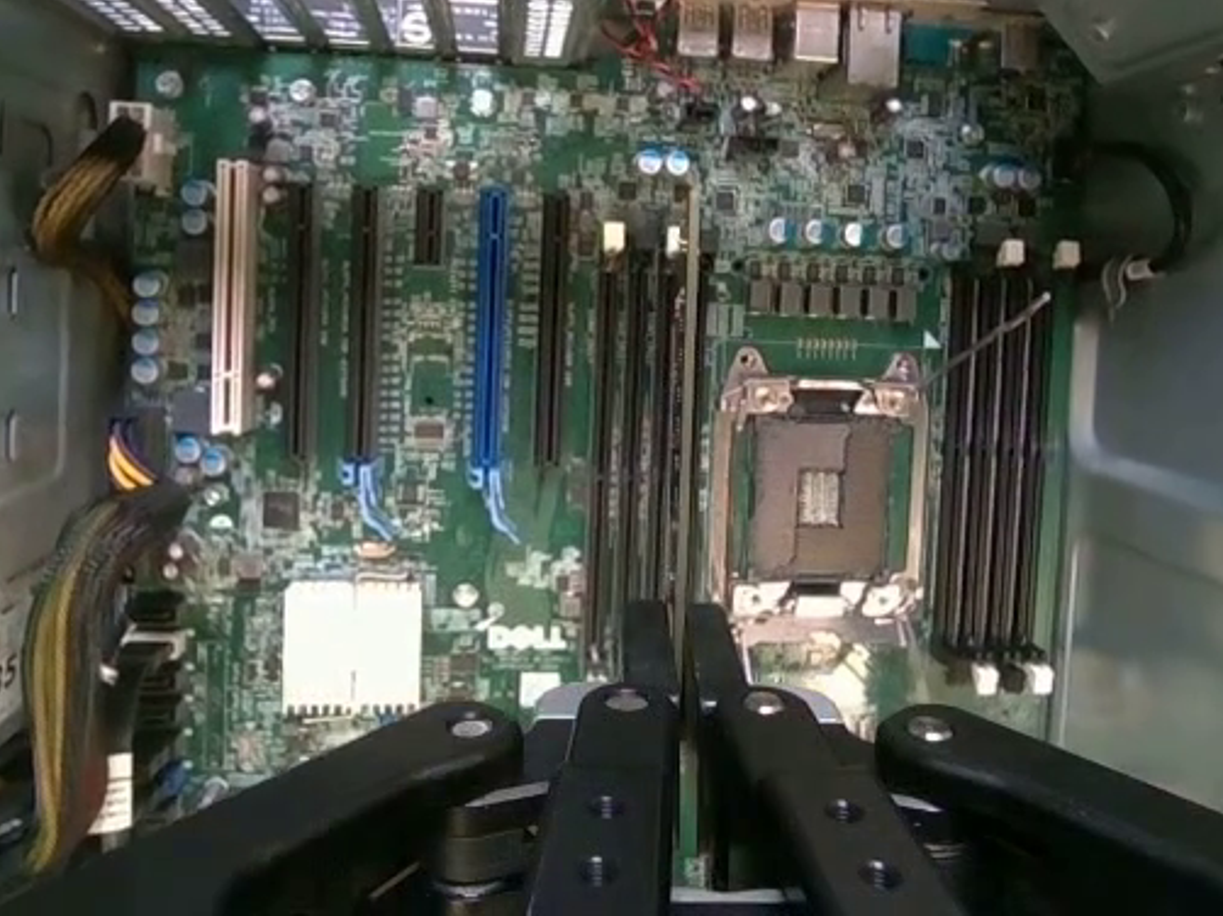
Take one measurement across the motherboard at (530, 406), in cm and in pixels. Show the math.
Actual size ~ 30.8 cm
Opposite edges: (160, 420), (1061, 388)
Apparent size = sqrt((1061 - 160)**2 + (420 - 388)**2) = 902 px
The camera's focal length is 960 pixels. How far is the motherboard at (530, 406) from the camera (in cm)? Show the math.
Distance = focal length * actual size / apparent size = 960 * 30.8 / 902 = 32.8 cm
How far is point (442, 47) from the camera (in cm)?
30.3
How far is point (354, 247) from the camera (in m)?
0.307
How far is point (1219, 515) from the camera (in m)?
0.272
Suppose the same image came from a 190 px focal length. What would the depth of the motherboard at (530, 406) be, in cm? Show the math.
Distance = focal length * actual size / apparent size = 190 * 30.8 / 902 = 6.5 cm
